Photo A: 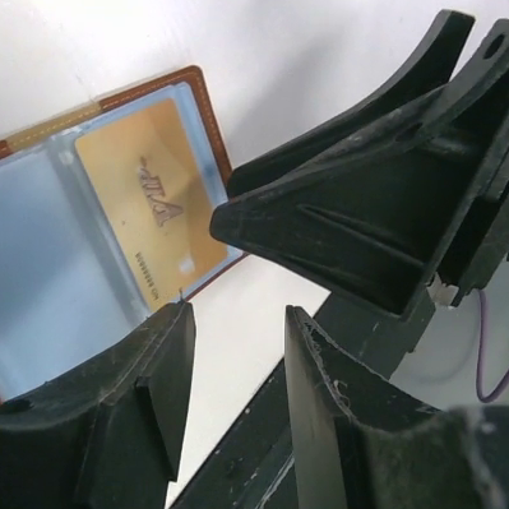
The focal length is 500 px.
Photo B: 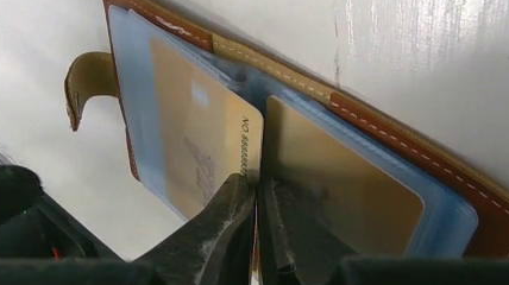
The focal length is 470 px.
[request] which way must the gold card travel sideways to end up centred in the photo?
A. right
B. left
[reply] B. left
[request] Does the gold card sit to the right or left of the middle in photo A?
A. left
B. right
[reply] A. left
